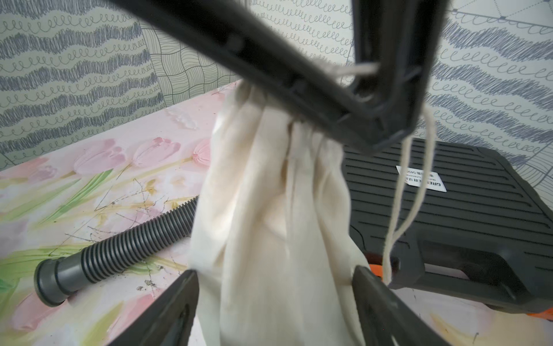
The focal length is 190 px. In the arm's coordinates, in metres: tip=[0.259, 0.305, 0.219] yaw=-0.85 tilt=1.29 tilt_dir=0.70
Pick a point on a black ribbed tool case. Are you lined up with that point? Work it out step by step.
Black ribbed tool case: at (481, 229)
Where the gripper would land if lowered straight down: (275, 279)
Offset right in the image ≈ 0.292 m
Offset up in the image ≈ 0.111 m
Image right, in the arm's axes = (cos(yaw), sin(yaw)) = (cos(-0.85), sin(-0.85)) = (0.660, -0.751)
Image up, in the arm's axes = (-sin(yaw), cos(yaw)) = (0.751, 0.660)
Move = offset right × image right + offset up × image up = 0.292 × (0.660, -0.751) + 0.111 × (0.751, 0.660) = (0.276, -0.146) m
New position = tip + move = (0.259, 0.305) + (0.276, -0.146) = (0.535, 0.159) m
Distance to move = √(0.276² + (-0.146)²) = 0.312 m
Lined up (within 0.02 m)? 0.312 ≥ 0.02, so no
